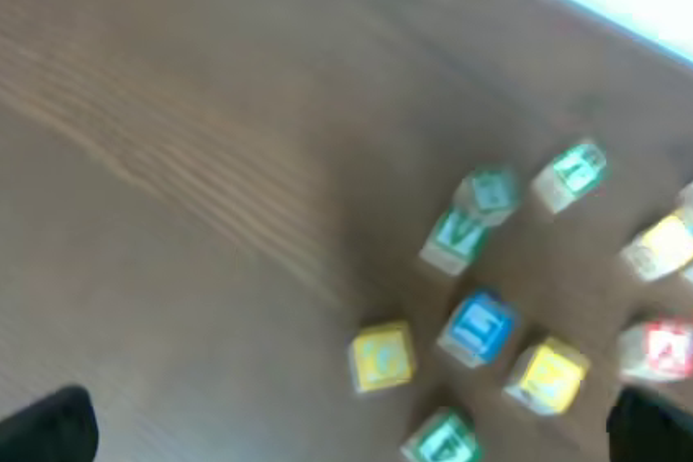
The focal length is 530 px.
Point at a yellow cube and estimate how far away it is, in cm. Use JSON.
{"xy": [549, 374], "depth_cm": 32.0}
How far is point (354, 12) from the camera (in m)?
0.448
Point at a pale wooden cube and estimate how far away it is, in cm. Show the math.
Position in the image: (454, 243)
Edge pixels: (439, 269), (470, 217)
Size in the image = sqrt((470 - 439)^2 + (269 - 217)^2) = 61 px
Physical size ≈ 4.1 cm
Distance from the camera = focal length * physical size / size in the image = 530 * 4.1 / 61 = 35.6 cm
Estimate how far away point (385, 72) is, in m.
0.427
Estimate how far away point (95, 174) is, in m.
0.373
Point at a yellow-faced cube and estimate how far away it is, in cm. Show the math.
Position in the image: (379, 351)
Edge pixels: (350, 363), (410, 350)
Size in the image = sqrt((410 - 350)^2 + (363 - 350)^2) = 61 px
Physical size ≈ 3.6 cm
Distance from the camera = focal length * physical size / size in the image = 530 * 3.6 / 61 = 31.3 cm
